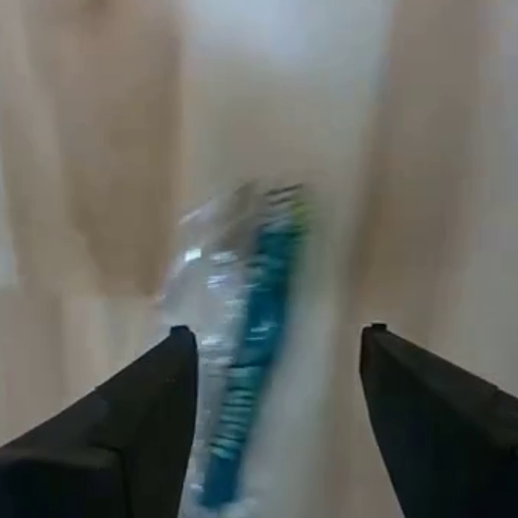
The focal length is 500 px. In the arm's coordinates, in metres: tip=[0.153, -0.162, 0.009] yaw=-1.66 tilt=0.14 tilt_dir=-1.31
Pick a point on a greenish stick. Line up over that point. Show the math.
Greenish stick: pixel (245, 349)
Where the gripper would land: (266, 313)
Error right in the image: about -0.005 m
Error up in the image: about -0.009 m
Image right, in the arm's axes = (cos(yaw), sin(yaw)) = (cos(-1.66), sin(-1.66)) = (-0.089, -0.996)
Image up, in the arm's axes = (-sin(yaw), cos(yaw)) = (0.996, -0.089)
Move = error right * image right + error up * image up = -0.005 * (-0.089, -0.996) + (-0.009) * (0.996, -0.089) = (-0.009, 0.006) m
Goal = tip + move = (0.153, -0.162) + (-0.009, 0.006) = (0.144, -0.156) m
Length of the move = sqrt((-0.009)^2 + 0.006^2) = 0.011 m
Lined up before the move (within 0.02 m)? 0.011 < 0.02, so yes
